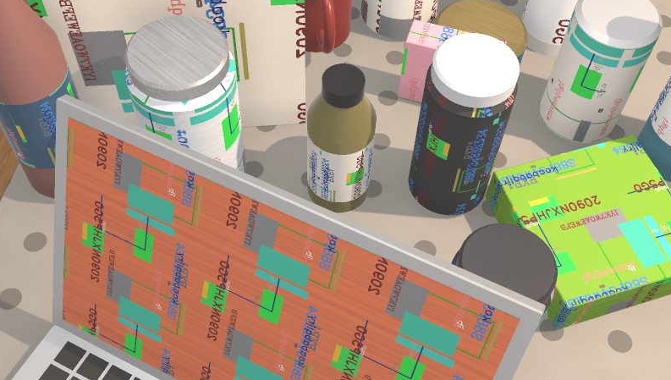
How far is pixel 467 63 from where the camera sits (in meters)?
0.54

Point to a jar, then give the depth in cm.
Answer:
[187, 86], 52.4 cm

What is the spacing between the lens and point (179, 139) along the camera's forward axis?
561 mm

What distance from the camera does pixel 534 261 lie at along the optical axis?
0.47m

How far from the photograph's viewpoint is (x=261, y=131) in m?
0.69

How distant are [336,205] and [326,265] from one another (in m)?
0.20

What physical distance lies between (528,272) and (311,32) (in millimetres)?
345

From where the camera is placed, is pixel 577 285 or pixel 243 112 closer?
pixel 577 285

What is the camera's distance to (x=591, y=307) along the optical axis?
576 mm

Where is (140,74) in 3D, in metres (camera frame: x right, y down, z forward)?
(-0.128, -0.076, 0.528)

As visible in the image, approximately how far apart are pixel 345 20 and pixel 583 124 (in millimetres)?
230

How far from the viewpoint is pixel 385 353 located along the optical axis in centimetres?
45.5

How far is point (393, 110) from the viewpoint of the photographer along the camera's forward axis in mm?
708

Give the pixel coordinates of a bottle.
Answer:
(340, 140)

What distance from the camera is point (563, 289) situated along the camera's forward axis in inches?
22.40

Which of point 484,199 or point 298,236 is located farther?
point 484,199

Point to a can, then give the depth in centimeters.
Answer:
(599, 63), 61.2 centimeters

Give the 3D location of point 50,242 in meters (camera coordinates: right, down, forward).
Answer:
(-0.221, 0.041, 0.623)

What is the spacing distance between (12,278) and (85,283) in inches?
4.06

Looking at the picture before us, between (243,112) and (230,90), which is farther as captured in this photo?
(243,112)
